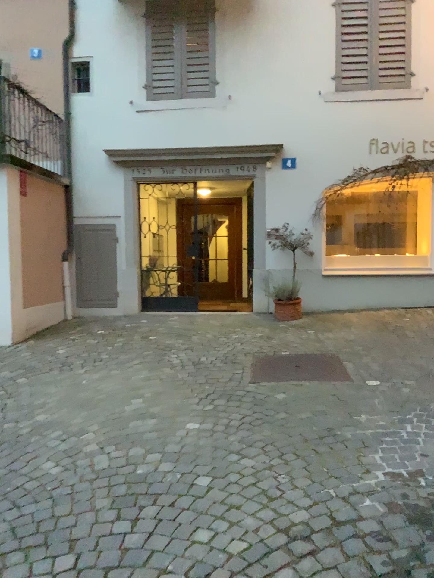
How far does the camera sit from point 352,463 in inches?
100.0

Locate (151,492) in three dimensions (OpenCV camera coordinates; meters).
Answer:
(-0.33, 1.07, 2.46)

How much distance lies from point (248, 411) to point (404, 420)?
1.03m

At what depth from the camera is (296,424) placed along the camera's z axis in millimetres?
3115

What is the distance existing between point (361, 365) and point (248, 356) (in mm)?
1090

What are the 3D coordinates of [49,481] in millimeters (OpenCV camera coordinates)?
(-925, 1104, 2674)

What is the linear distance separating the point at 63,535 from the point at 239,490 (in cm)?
85

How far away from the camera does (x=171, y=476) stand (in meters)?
2.59

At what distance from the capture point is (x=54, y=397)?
3904mm

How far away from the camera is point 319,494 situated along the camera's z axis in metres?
2.27

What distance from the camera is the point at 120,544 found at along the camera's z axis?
2.08 metres

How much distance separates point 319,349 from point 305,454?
7.02 ft

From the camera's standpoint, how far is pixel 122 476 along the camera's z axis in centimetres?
264

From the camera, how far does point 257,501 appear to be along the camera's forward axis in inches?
89.6

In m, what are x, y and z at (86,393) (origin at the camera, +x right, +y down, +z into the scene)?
(-1.07, 0.91, 3.97)

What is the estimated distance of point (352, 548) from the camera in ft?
6.16
